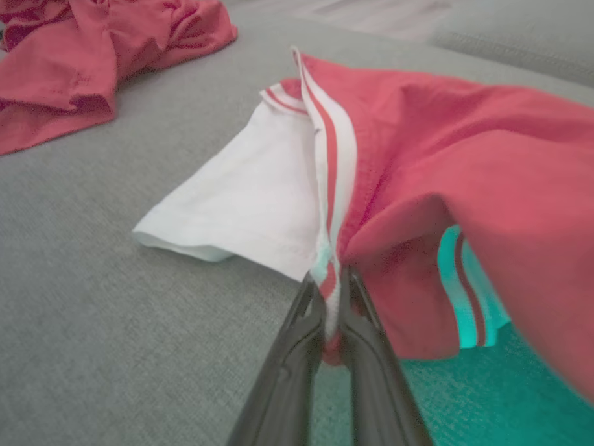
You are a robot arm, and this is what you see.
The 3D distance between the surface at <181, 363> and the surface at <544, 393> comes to 4.9 in.
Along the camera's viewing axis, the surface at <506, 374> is 3.8 in out.
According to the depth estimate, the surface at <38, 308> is 5.8 in from the camera.
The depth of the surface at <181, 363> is 4.6 in.
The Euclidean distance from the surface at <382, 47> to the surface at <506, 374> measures 11.6 in.
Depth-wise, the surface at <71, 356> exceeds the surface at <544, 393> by 1.5 in.
